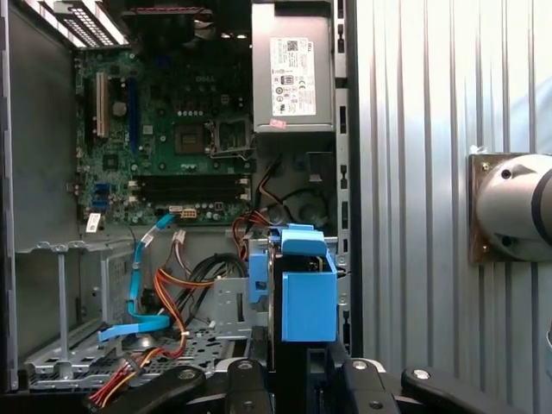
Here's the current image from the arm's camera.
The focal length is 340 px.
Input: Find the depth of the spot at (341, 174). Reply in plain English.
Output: Measured from the camera, the spot at (341, 174) is 12.9 in away.
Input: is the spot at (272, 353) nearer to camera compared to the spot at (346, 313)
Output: yes
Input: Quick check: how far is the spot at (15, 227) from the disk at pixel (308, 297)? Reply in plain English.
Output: The direct distance between the spot at (15, 227) and the disk at pixel (308, 297) works out to 14.1 in.
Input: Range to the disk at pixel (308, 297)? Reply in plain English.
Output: From where the picture was taken, the disk at pixel (308, 297) is about 4.6 in away.
